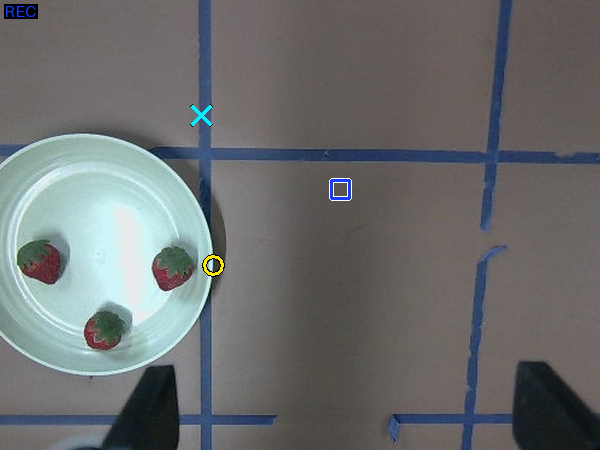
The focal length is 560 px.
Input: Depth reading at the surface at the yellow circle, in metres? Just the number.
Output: 0.481
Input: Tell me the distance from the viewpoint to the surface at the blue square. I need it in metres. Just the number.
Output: 0.473
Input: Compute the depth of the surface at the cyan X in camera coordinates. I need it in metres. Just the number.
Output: 0.461
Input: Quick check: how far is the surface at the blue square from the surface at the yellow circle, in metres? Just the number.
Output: 0.125
